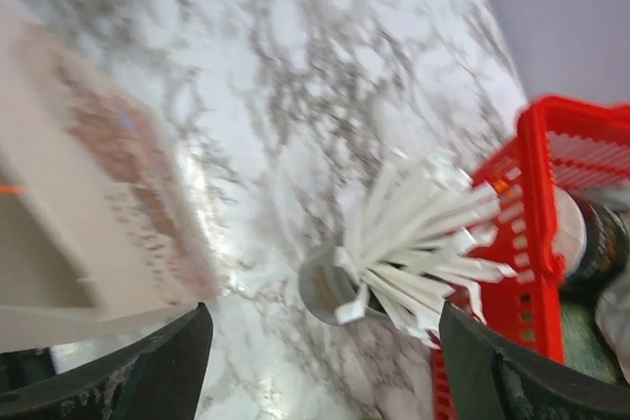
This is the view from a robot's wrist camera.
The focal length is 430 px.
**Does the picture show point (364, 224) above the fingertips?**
Yes.

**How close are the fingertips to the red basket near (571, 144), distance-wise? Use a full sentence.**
The separation between the fingertips and the red basket measures 36.4 centimetres.

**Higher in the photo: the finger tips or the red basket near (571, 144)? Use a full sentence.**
The red basket near (571, 144) is higher in the photo.

